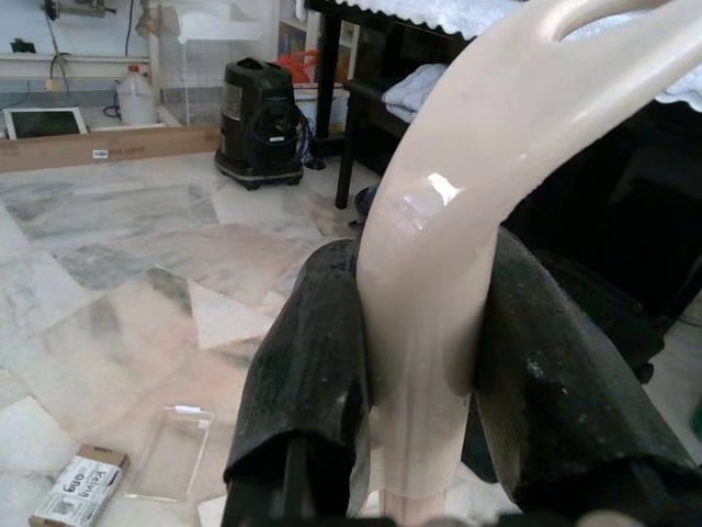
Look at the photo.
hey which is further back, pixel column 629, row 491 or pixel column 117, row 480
pixel column 117, row 480
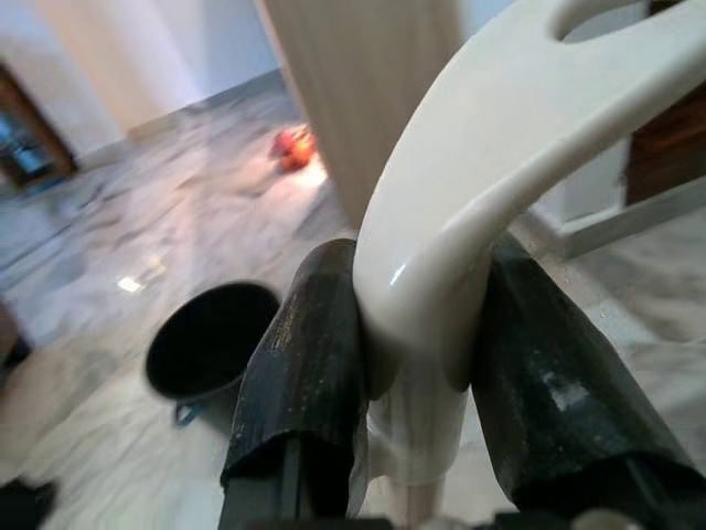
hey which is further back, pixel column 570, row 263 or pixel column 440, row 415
pixel column 570, row 263
